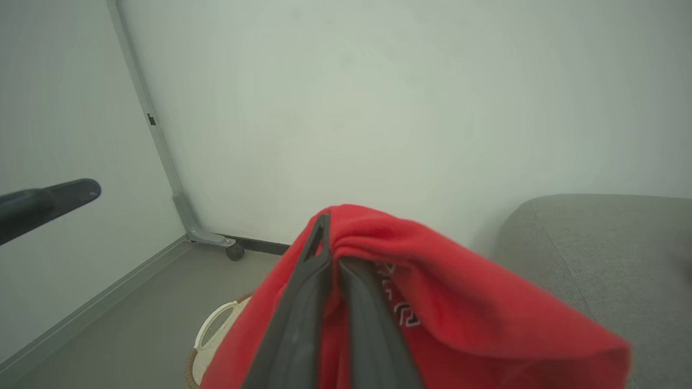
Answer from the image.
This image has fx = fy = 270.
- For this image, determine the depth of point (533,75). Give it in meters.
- 0.46 meters.
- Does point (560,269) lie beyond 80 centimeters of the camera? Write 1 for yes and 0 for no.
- 0
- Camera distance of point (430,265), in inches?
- 3 inches.
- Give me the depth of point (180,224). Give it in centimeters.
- 93 centimeters.
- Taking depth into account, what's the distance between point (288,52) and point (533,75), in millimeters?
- 492 millimeters.
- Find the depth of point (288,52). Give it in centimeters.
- 59 centimeters.
